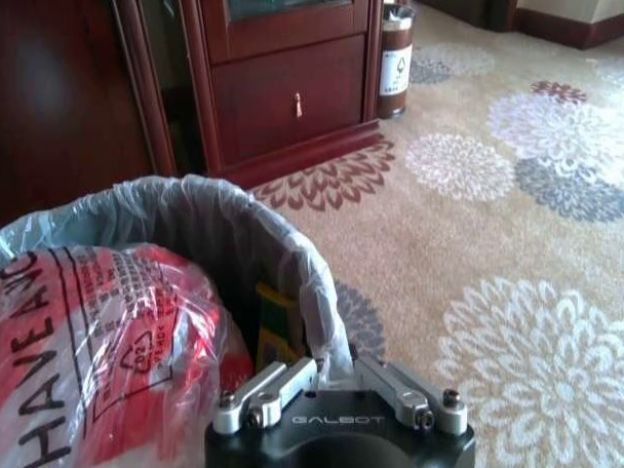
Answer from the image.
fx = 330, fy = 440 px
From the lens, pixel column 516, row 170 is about 1045 millimeters away.
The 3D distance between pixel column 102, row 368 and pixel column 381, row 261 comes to 704 millimeters.
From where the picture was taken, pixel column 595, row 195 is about 950 millimeters away.
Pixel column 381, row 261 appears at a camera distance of 802 millimeters.
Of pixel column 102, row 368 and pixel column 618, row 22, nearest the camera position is pixel column 102, row 368.
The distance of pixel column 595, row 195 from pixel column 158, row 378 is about 1194 millimeters.
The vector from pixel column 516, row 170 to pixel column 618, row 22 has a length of 1477 millimeters.
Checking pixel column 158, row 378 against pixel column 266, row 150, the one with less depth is pixel column 158, row 378.
